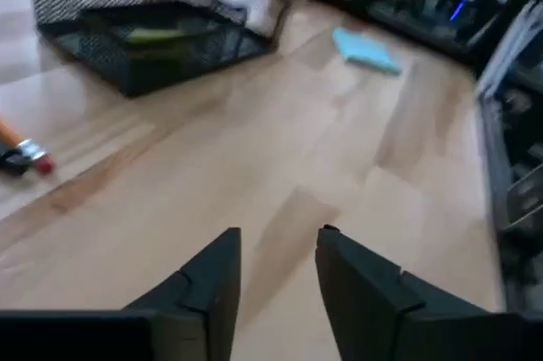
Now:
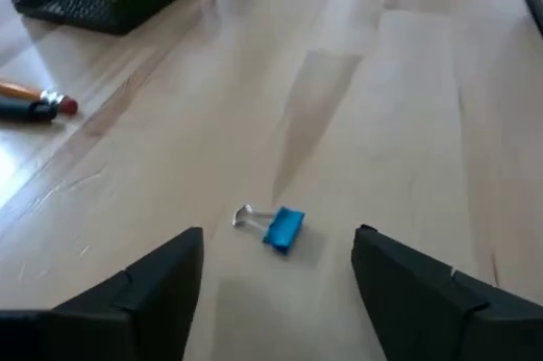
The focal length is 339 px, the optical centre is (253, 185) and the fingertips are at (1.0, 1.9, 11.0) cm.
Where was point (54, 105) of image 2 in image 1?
[27, 161]
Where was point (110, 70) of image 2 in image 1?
[105, 133]
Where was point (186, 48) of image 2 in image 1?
[185, 135]
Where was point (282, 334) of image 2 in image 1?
out of view
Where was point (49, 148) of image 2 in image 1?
[4, 206]
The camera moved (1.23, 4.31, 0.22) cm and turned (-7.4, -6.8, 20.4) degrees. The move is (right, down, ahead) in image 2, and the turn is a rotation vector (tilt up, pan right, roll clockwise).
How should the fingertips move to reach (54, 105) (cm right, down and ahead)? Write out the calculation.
In image 1: (27, 161)
Lens distortion: small
Without the rotation = (27, 161) rotated by (7.4, 6.8, -20.4) degrees = (78, 189)
Disparity in y = 189 - 105 = 84 px
Pixels from centre = 189 - 185 = 4 px
Depth = (focal length × move down - pixels from centre × move ahead) / disparity = (339 × 4.31 - 4 × 0.22) / 84 = (1461.09 - 0.88) / 84 = 1460.21 / 84 = 17.4 cm
Right of the camera = (x - centre x) × depth / focal length = (54 - 253) × 17.4 / 339 = -10.2 cm
Down from the camera = (y - centre y) × depth / focal length = (105 - 185) × 17.4 / 339 = -4.1 cm
From the fingertips = (right, down, depth) - fingertips = (-10.2, -4.1, 17.4) - (1.0, 1.9, 11.0) = (-11.2, -6.0, 6.4) cm
Between the fingers? no
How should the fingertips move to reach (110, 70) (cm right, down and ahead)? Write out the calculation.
In image 1: (105, 133)
Lens distortion: small
Without the rotation = (105, 133) rotated by (7.4, 6.8, -20.4) degrees = (132, 139)
Disparity in y = 139 - 70 = 69 px
Pixels from centre = 139 - 185 = -46 px
Depth = (focal length × move down - pixels from centre × move ahead) / disparity = (339 × 4.31 - (-46) × 0.22) / 69 = (1461.09 - (-10.12)) / 69 = 1471.21 / 69 = 21.3 cm
Right of the camera ≈ -9.0 cm
Down from the camera ≈ -7.4 cm
From the fingertips = (right, down, depth) - fingertips = (-9.0, -7.4, 21.3) - (1.0, 1.9, 11.0) = (-10.0, -9.3, 10.3) cm
Between the fingers? no
